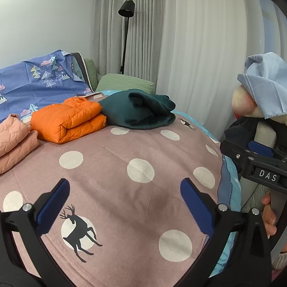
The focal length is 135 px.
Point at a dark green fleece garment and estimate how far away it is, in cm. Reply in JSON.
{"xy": [140, 111], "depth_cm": 42.4}
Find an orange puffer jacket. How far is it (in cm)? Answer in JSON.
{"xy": [69, 119], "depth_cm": 40.8}
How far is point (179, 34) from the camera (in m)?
0.689
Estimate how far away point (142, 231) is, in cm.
20.8
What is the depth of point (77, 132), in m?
0.427
